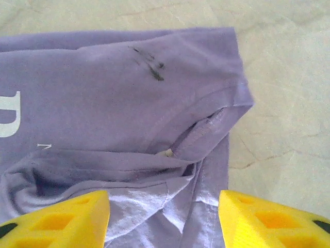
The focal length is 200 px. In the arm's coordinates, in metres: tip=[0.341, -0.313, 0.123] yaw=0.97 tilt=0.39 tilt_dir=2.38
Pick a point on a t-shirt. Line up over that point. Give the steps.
T-shirt: at (118, 98)
Spot straight below the gripper: (157, 164)
Error right in the image: about -0.029 m
Error up in the image: about 0.051 m
Image right, in the arm's axes = (cos(yaw), sin(yaw)) = (cos(0.97), sin(0.97)) = (0.565, 0.825)
Image up, in the arm's axes = (-sin(yaw), cos(yaw)) = (-0.825, 0.565)
Move = error right * image right + error up * image up = -0.029 * (0.565, 0.825) + 0.051 * (-0.825, 0.565) = (-0.058, 0.005) m
Target = tip + move = (0.341, -0.313) + (-0.058, 0.005) = (0.283, -0.308) m
Length of the move = sqrt((-0.058)^2 + 0.005^2) = 0.058 m
Lined up already (within 0.02 m)? 0.058 >= 0.02, so no
